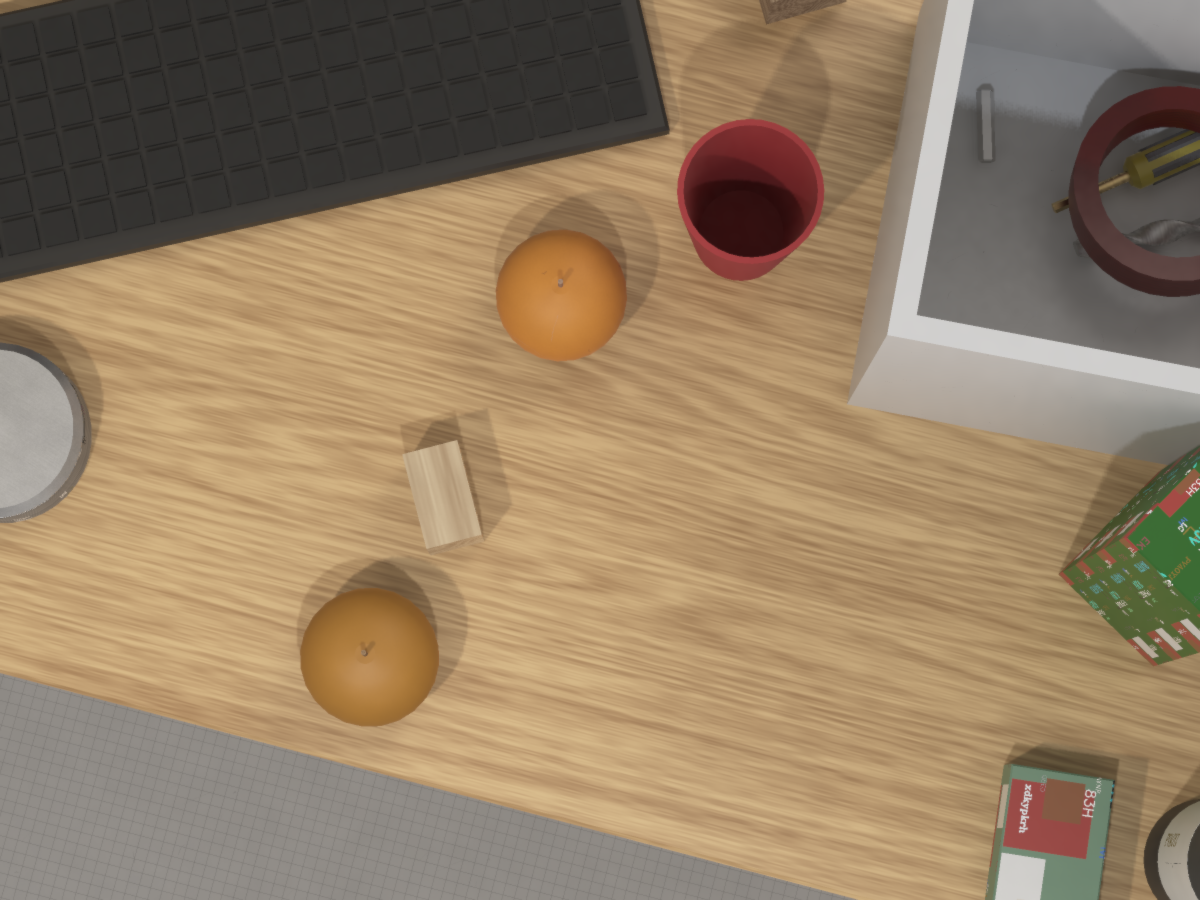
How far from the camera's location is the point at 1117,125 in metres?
1.536

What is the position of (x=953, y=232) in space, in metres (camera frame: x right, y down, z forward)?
(0.174, -0.107, 1.572)

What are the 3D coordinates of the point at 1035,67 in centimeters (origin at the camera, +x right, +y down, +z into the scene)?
(21.6, -19.0, 158.2)

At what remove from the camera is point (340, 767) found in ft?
8.095

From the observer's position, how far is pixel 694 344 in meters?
1.569

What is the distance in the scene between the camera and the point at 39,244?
1558 millimetres

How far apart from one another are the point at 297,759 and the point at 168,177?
981 mm

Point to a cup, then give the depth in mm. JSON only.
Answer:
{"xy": [749, 197], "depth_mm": 1573}

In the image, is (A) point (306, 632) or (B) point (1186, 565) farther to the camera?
(A) point (306, 632)

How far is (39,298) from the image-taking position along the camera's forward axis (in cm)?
157.1

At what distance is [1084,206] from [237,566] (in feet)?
1.460

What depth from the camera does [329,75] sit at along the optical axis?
1.567m

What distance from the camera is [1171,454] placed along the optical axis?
1.525 m

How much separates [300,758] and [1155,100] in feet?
3.711

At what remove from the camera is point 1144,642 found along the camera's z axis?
1.517 m

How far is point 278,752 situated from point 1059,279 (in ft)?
3.496

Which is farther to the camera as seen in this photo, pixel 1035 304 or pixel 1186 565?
pixel 1035 304
